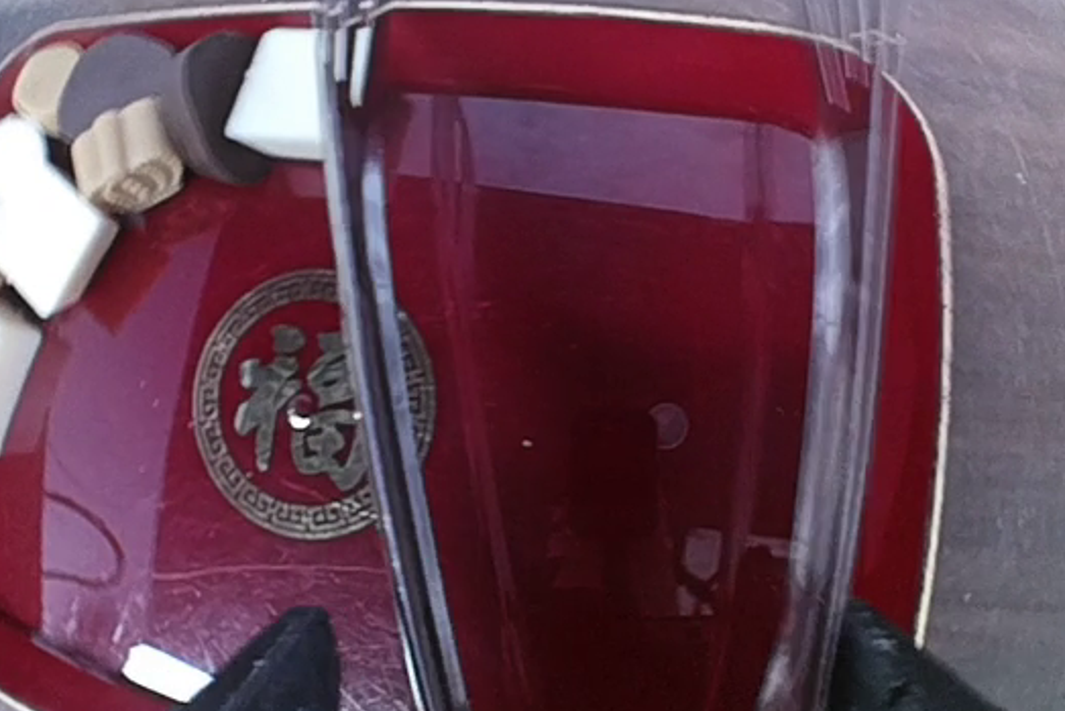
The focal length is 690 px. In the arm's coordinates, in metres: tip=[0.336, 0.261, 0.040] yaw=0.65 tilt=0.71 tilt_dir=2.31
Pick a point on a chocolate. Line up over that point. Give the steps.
Chocolate: at (204, 82)
Spot straight below the gripper: (590, 612)
Gap right in the picture ≈ -0.075 m
Gap up in the picture ≈ 0.101 m
Picture right, in the arm's axes = (cos(yaw), sin(yaw)) = (cos(0.65), sin(0.65)) = (0.796, 0.605)
Picture up, in the arm's axes = (-sin(yaw), cos(yaw)) = (-0.605, 0.796)
Move = gap right × picture right + gap up × picture up = -0.075 × (0.796, 0.605) + 0.101 × (-0.605, 0.796) = (-0.121, 0.035) m
New position = tip + move = (0.336, 0.261) + (-0.121, 0.035) = (0.215, 0.296) m
Distance to move = √((-0.121)² + 0.035²) = 0.126 m
Lined up already (within 0.02 m)? 0.126 ≥ 0.02, so no
